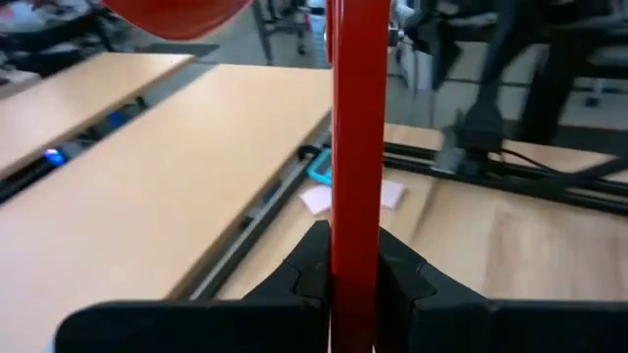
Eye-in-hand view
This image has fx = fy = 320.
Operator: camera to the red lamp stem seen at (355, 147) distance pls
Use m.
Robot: Close to 0.068 m.
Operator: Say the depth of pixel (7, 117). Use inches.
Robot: Estimated at 60.2 in.
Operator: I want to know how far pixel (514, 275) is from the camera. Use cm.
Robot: Somewhere near 54.6 cm.
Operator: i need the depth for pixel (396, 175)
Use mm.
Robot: Its depth is about 788 mm.
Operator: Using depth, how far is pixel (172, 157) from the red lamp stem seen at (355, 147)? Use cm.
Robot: About 106.5 cm.
